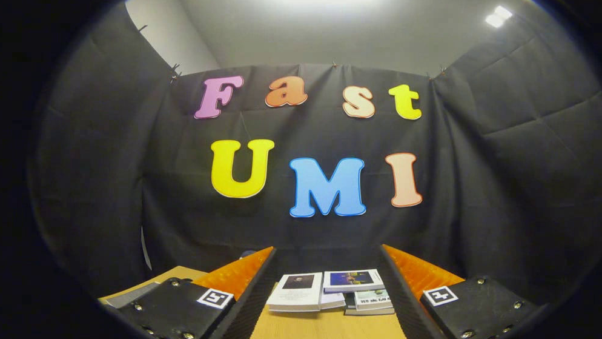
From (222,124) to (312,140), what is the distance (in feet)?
1.743

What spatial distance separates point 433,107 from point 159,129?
5.737ft

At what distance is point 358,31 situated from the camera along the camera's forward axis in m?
1.779

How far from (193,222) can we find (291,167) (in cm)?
62.6

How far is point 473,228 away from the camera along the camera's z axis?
56.4 cm

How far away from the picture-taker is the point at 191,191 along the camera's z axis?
95.1cm

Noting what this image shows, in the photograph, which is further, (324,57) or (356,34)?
(324,57)

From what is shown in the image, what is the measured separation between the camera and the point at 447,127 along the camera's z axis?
2.772 feet

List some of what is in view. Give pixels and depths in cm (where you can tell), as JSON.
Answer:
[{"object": "wooden table", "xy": [322, 333]}, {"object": "black cloth wall", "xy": [322, 224], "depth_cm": 91.2}]

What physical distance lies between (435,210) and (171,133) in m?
1.591

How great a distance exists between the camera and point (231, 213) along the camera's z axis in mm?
929

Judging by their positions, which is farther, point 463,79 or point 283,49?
point 283,49

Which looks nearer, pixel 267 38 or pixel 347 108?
pixel 347 108

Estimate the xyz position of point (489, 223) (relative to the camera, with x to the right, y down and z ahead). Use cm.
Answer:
(73.4, 25.0, 48.9)

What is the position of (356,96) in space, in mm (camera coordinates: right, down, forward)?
(312, -490, 1059)

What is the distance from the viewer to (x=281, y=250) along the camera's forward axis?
884mm

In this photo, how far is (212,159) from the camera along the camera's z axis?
39.48 inches

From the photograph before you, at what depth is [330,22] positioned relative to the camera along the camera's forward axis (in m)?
1.738
